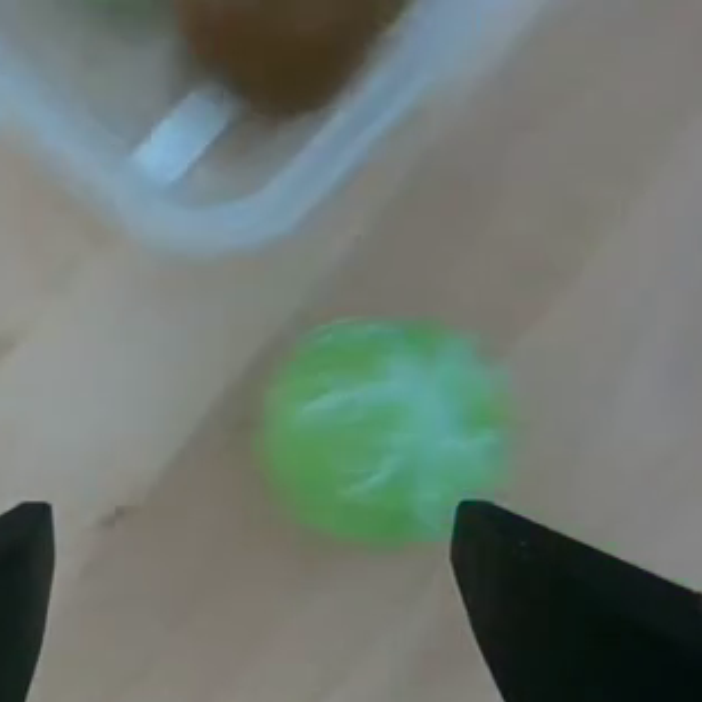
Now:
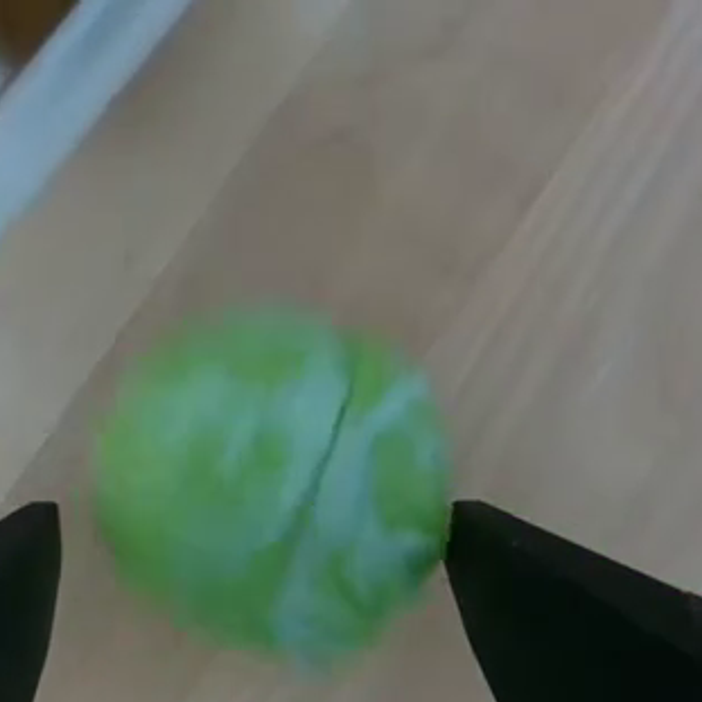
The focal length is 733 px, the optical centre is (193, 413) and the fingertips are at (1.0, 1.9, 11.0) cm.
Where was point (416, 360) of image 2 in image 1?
[506, 343]
